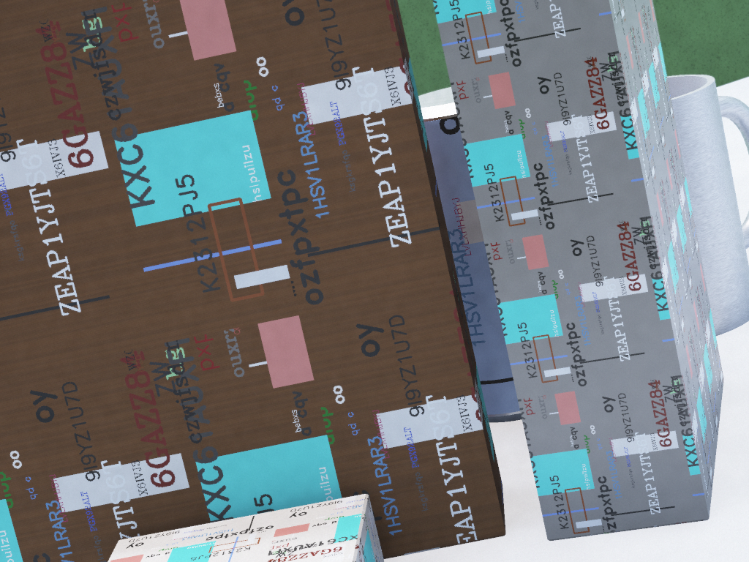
measured depth of the surface at 715,544 (centimetres)	66
lens-to-surface at 634,11 distance (centimetres)	72
sensor-to-surface at 102,426 distance (centimetres)	71
sensor-to-surface at 647,0 distance (centimetres)	77
